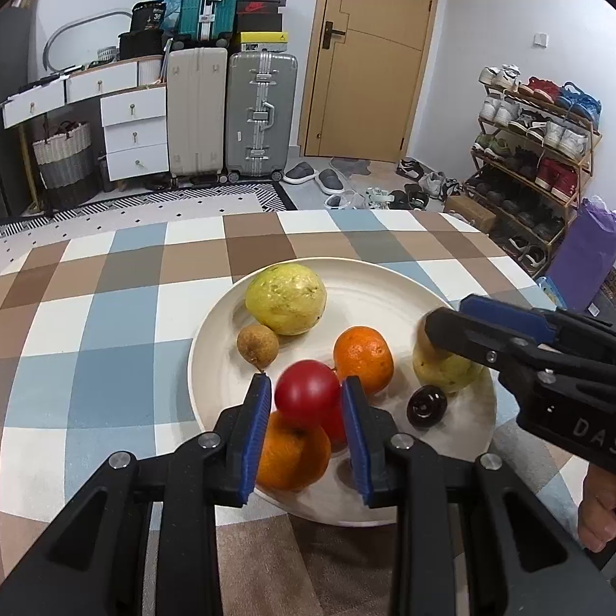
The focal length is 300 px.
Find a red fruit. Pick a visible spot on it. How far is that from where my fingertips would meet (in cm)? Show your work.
Where the fingertips would meet: pixel (306, 384), depth ~ 13.1 cm
Red fruit: pixel (308, 388), depth ~ 12.3 cm
Forward = object depth - fingertip depth = 12.3 - 13.1 = -0.8 cm
Right of the fingertips ~ 0.1 cm
Down from the fingertips ~ 0.0 cm
Total distance = sqrt(forward**2 + right**2 + down**2) = sqrt((-0.8)**2 + 0.1**2 + 0.0**2) = 0.8 cm
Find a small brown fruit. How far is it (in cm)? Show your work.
Position in the image: (256, 342)
Edge pixels: (240, 330), (275, 358)
Span in the image = sqrt((275 - 240)**2 + (358 - 330)**2) = 45 px
Actual span ~ 3.0 cm
Depth = focal length * actual span / span in the image = 300 * 3.0 / 45 = 20.0 cm
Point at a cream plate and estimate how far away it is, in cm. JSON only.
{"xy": [373, 296], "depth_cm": 27.4}
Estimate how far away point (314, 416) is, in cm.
12.3
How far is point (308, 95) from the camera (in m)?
1.871
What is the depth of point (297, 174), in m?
1.772
